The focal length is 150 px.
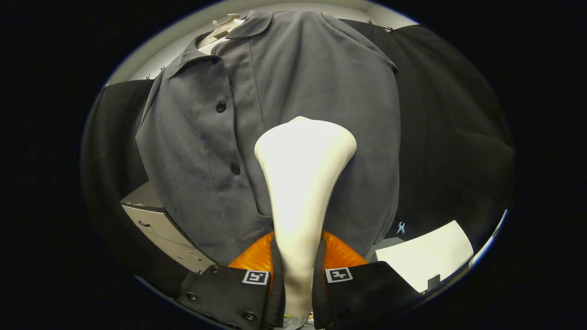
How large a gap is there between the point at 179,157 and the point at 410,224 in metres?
1.438

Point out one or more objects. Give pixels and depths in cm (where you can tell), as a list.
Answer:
- grey button-up shirt [293, 91]: 15.8 cm
- cream-white garment steamer [300, 183]: 11.2 cm
- white sheet [427, 256]
- pale hanger [224, 24]
- button placket [229, 137]: 17.8 cm

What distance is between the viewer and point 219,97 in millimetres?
165

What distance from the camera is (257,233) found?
21.8 cm

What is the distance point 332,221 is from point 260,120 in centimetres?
18.0

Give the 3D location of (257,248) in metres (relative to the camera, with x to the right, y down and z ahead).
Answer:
(-0.030, 0.068, 0.097)

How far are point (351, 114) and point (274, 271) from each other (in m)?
0.179

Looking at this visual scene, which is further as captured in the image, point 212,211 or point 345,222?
point 212,211

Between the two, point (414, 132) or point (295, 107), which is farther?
point (414, 132)

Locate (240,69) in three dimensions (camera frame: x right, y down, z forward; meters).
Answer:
(-0.076, -0.159, 0.149)

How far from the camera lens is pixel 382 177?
0.548 ft

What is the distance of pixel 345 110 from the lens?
5.92 inches

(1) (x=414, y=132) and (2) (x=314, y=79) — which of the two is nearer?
(2) (x=314, y=79)

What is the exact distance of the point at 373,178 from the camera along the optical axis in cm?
16.8

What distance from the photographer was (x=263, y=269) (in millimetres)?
71

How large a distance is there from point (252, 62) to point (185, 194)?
27.1 cm

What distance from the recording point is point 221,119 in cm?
17.2

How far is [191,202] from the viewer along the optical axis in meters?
0.221
